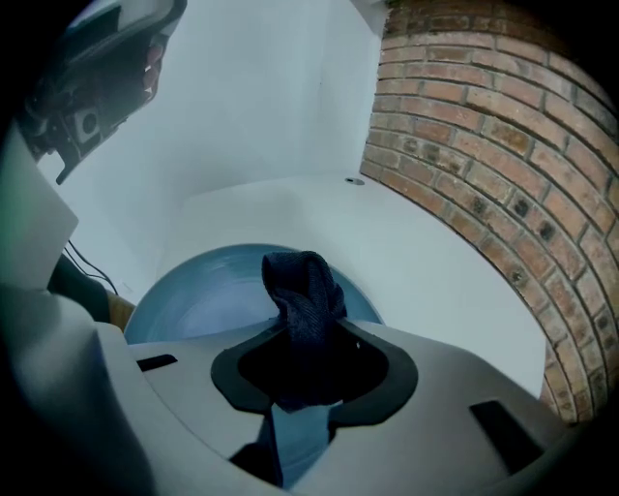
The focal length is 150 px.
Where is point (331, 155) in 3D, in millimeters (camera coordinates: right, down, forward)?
(62, -309, 455)

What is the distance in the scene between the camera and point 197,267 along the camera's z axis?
142 mm

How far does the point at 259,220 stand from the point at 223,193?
0.184 m

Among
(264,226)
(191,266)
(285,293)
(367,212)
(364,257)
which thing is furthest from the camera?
(367,212)

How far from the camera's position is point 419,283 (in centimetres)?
18.1

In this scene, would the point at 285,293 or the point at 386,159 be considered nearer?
the point at 285,293

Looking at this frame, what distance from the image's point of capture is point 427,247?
24.1 cm

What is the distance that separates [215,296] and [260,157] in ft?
1.261

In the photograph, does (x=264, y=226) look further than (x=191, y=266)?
Yes

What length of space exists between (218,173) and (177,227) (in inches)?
7.67

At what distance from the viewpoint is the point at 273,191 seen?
0.351 metres

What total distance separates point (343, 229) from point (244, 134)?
35.6cm

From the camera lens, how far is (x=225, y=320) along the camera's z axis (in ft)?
0.411

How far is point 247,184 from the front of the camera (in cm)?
38.3

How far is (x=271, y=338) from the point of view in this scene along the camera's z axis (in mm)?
73

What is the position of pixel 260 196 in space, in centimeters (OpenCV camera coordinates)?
(-12.5, -11.8, 33.0)

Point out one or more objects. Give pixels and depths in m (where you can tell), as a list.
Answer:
- dark blue cloth [301, 292]: 0.109 m
- brick wall [483, 135]
- white table [406, 252]: 0.225 m

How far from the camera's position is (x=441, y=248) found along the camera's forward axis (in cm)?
24.3
